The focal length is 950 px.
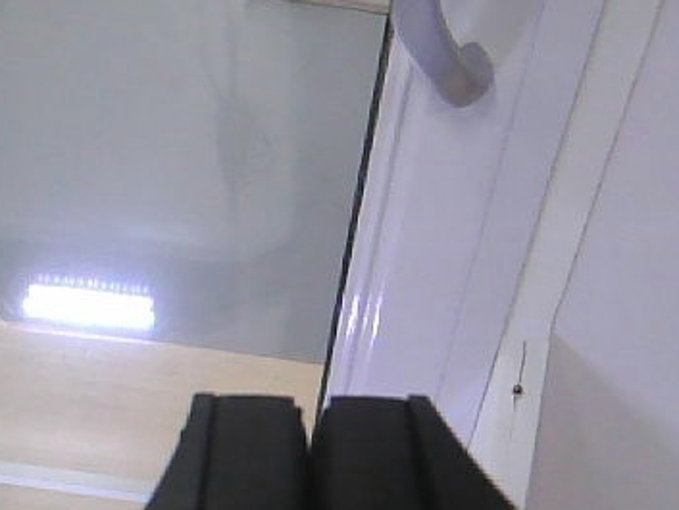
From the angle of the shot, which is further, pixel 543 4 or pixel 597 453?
pixel 597 453

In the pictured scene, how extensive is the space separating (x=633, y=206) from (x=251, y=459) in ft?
1.70

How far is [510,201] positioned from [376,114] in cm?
9.7

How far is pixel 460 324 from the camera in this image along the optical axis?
61.6 cm

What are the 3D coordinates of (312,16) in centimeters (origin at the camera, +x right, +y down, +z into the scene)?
(-1.5, -13.3, 52.3)

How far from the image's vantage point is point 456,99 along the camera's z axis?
1.645 ft

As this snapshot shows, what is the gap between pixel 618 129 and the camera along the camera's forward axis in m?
0.55

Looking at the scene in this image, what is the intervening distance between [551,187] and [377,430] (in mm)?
479

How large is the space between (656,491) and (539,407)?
14.8 cm

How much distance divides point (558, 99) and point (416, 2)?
0.12 m

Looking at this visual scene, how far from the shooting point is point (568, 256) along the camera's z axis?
1.964ft

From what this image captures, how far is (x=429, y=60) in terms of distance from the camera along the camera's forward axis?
47.2 cm

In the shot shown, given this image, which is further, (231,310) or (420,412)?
(231,310)

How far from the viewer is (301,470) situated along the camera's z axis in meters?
0.10

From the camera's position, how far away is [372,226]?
578 mm

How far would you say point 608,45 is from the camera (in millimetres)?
518

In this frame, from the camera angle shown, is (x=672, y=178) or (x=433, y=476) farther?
(x=672, y=178)

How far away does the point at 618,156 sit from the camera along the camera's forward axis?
562 millimetres

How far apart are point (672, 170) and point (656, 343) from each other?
13.1 centimetres

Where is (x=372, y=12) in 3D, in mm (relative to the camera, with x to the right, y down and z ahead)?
(18, -135, 523)

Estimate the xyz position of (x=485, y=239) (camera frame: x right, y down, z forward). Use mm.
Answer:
(89, -10, 580)

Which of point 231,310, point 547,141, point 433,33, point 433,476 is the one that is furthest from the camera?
point 231,310

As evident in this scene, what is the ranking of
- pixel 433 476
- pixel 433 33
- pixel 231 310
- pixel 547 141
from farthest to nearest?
1. pixel 231 310
2. pixel 547 141
3. pixel 433 33
4. pixel 433 476
